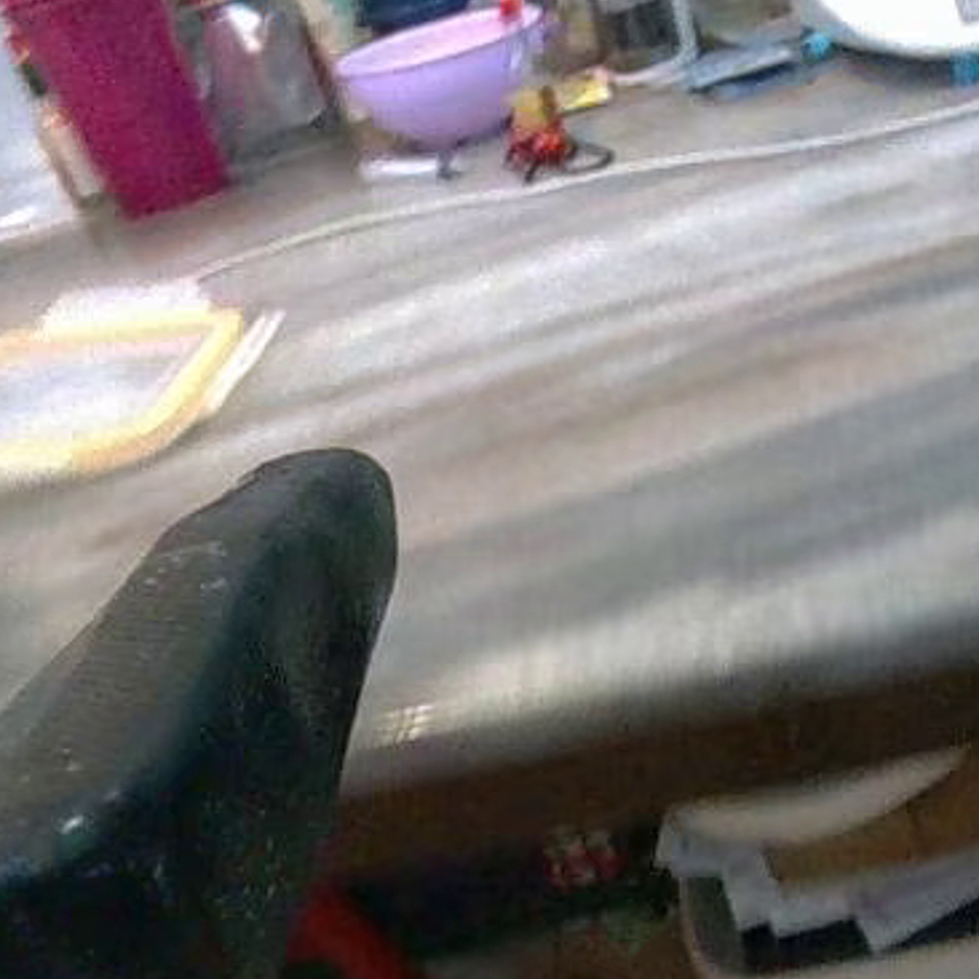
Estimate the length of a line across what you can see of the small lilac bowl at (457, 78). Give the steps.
Physical span ≈ 10.8 cm
Edge pixels: (364, 106), (531, 57)
Span in pixels = √((531 − 364)² + (106 − 57)²) = 174 px
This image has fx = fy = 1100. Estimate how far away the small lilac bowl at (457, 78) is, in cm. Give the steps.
Distance = focal length × physical span / span in pixels = 1100 × 10.8 / 174 = 68.3 cm
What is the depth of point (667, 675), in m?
0.248
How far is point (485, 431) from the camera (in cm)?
35.8
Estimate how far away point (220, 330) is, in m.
0.468
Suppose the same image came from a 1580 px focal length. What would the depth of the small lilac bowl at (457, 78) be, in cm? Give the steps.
Distance = focal length × physical span / span in pixels = 1580 × 10.8 / 174 = 98.1 cm
